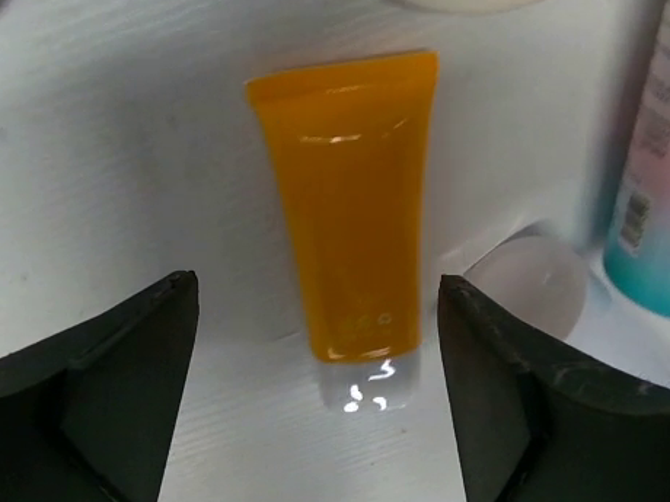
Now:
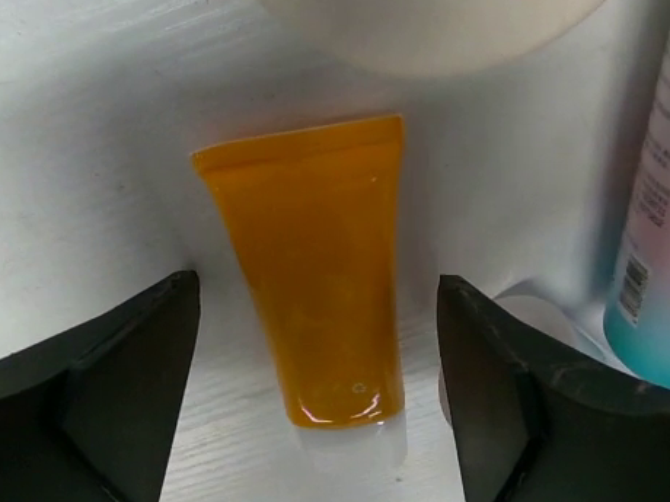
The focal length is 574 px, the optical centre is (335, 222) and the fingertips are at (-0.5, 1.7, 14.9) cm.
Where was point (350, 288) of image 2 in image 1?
[383, 220]
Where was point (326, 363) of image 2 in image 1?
[355, 294]
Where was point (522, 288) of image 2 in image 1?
[532, 230]
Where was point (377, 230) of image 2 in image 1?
[412, 163]
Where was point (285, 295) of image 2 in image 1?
[322, 226]
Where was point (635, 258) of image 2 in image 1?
[638, 192]
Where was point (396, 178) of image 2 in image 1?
[429, 113]
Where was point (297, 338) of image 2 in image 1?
[329, 271]
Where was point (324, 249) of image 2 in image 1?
[362, 180]
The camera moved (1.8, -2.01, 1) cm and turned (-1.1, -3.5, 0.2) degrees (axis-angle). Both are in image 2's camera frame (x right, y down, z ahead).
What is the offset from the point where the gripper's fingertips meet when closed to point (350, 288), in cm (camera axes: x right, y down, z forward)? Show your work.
In image 1: (383, 220)
Lens distortion: small
Corrected for the turn = (383, 220) rotated by (1.1, 3.5, -0.2) degrees = (419, 209)
Shift in y = 209 - 288 = -79 px
Pixels from centre = 209 - 222 = -13 px
Depth = (focal length * move down - pixels from centre * move ahead) / shift = (574 * (-2.01) - (-13) * 1) / (-79) = (-1153.74 - (-13)) / (-79) = -1140.74 / (-79) = 14.4 cm
Right of the camera = (x - centre x) * depth / focal length = (350 - 335) * 14.4 / 574 = 0.4 cm
Down from the camera = (y - centre y) * depth / focal length = (288 - 222) * 14.4 / 574 = 1.7 cm
Offset = (right, down, depth) - fingertips = (0.4, 1.7, 14.4) - (-0.5, 1.7, 14.9) = (0.9, 0.0, -0.5) cm
Between the fingers? yes
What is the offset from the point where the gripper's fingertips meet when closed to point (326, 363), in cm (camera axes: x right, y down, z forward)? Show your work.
In image 1: (355, 294)
Lens distortion: small
Corrected for the turn = (355, 294) rotated by (1.1, 3.5, -0.2) degrees = (390, 283)
Shift in y = 283 - 363 = -80 px
Pixels from centre = 283 - 222 = 61 px
Depth = (focal length * move down - pixels from centre * move ahead) / shift = (574 * (-2.01) - 61 * 1) / (-80) = (-1153.74 - 61) / (-80) = -1214.74 / (-80) = 15.2 cm
Right of the camera = (x - centre x) * depth / focal length = (326 - 335) * 15.2 / 574 = -0.2 cm
Down from the camera = (y - centre y) * depth / focal length = (363 - 222) * 15.2 / 574 = 3.7 cm
Offset = (right, down, depth) - fingertips = (-0.2, 3.7, 15.2) - (-0.5, 1.7, 14.9) = (0.3, 2.0, 0.3) cm
Between the fingers? maybe
